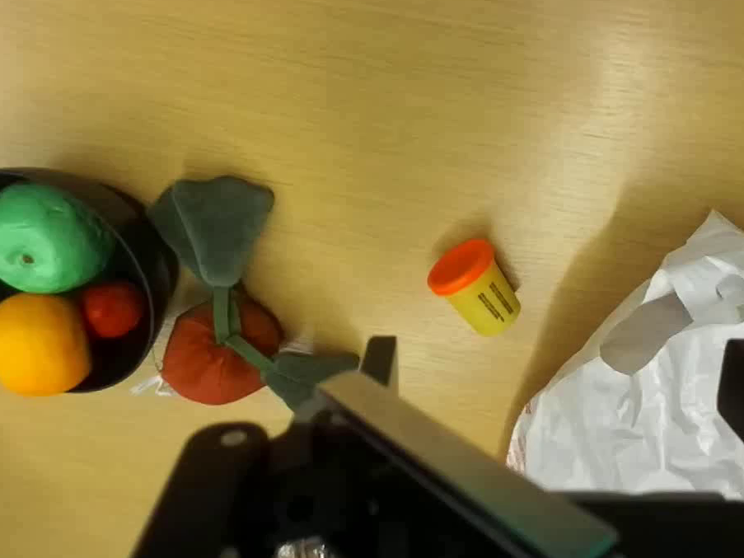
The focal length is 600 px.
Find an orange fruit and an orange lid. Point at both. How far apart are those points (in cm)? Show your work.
Orange fruit: pixel (38, 346), depth ≈ 41.0 cm
Orange lid: pixel (460, 266), depth ≈ 41.0 cm
Offset in the image plane ≈ 29.2 cm
Depth offset = 41.0 - 41.0 = 0.0 cm
Straight-line distance = sqrt(offset in the image plane^2 + depth offset^2) = sqrt(29.2^2 + 0.0^2) = 29.2 cm
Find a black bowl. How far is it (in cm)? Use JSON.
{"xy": [153, 291], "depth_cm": 42.6}
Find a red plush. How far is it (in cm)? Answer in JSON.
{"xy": [217, 349], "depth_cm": 42.6}
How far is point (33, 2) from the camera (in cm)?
39.9
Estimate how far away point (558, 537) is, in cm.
7.4
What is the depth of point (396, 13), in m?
0.375
